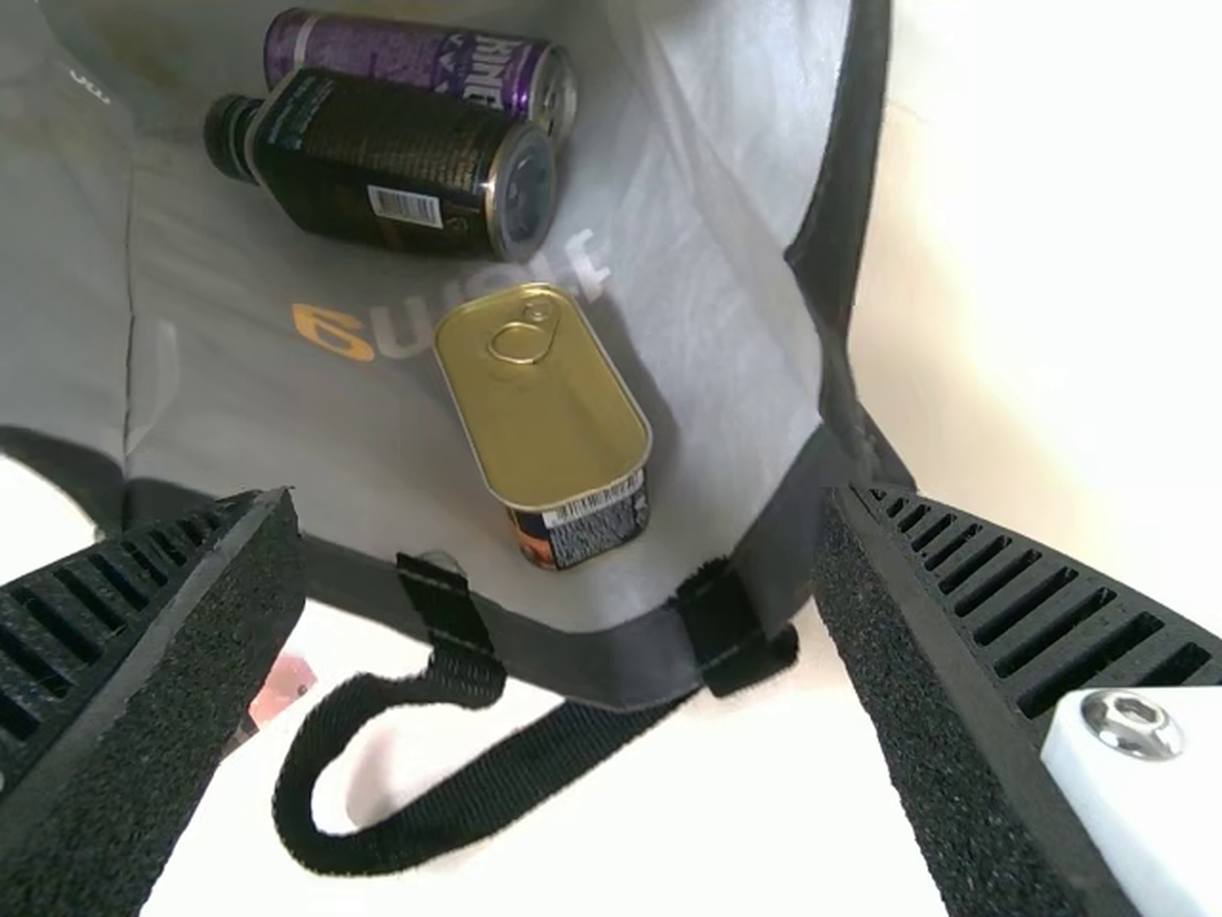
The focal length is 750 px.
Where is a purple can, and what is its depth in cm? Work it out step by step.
Pixel: (379, 54)
Opposite edges: (265, 37), (575, 94)
Size in the image = √((575 − 265)² + (94 − 37)²) = 315 px
True size ≈ 15.3 cm
Distance = focal length × true size / size in the image = 750 × 15.3 / 315 = 36.4 cm
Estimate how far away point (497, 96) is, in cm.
32.3
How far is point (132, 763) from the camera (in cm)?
7.0
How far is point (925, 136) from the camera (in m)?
0.365
